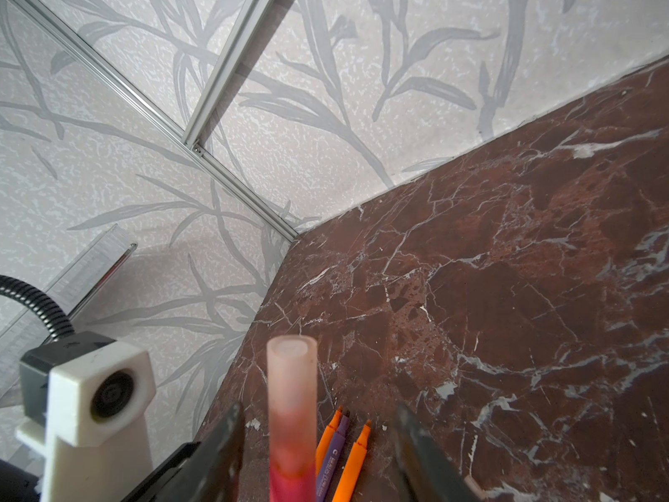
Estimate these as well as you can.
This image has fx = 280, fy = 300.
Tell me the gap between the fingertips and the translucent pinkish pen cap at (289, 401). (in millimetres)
approx 17 mm
